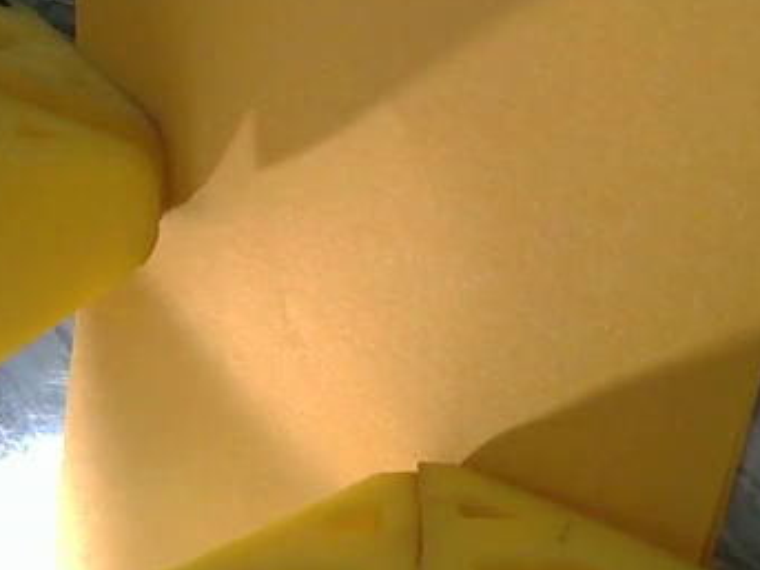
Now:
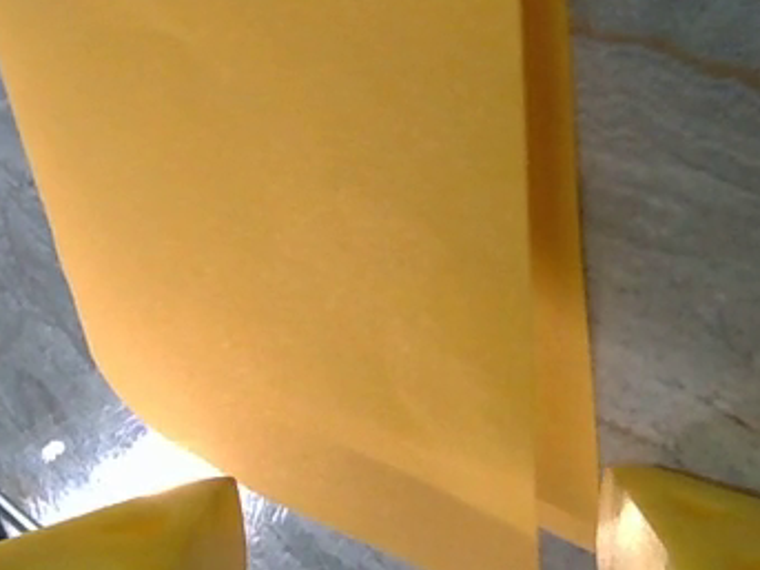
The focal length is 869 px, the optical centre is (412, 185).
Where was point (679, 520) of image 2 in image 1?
on the gripper
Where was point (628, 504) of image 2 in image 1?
on the gripper
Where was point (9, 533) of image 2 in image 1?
out of view
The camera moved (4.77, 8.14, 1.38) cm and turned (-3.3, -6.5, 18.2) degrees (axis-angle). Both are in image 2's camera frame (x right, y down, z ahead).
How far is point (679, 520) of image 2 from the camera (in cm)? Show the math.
Match in image 1: it moves with the camera, so can't triangulate
Depth ≈ 7.7 cm
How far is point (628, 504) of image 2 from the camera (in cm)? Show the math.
Match in image 1: it moves with the camera, so can't triangulate
Depth ≈ 8.2 cm
